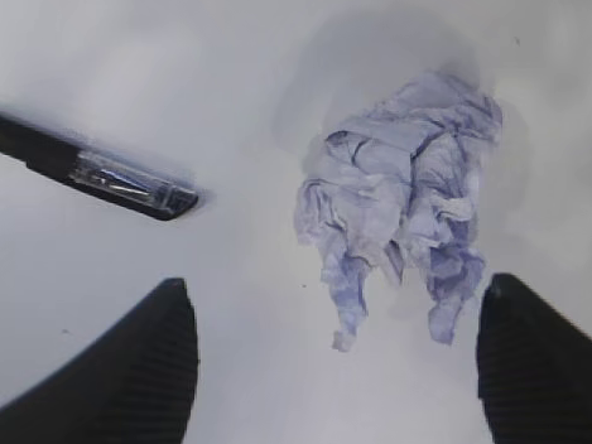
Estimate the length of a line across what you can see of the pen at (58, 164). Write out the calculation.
Actual span ≈ 1.2 cm
Endpoints: (53, 179), (67, 141)
Span in pixels = √((67 - 53)² + (179 - 141)²) = 40 px
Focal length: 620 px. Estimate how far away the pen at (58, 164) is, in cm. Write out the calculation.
Distance = focal length × actual span / span in pixels = 620 × 1.2 / 40 = 18.6 cm
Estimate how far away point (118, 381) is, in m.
0.08
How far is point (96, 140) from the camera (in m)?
0.20
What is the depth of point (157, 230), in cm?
20.7
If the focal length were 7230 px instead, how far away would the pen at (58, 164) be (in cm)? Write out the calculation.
Distance = focal length × actual span / span in pixels = 7230 × 1.2 / 40 = 216.9 cm
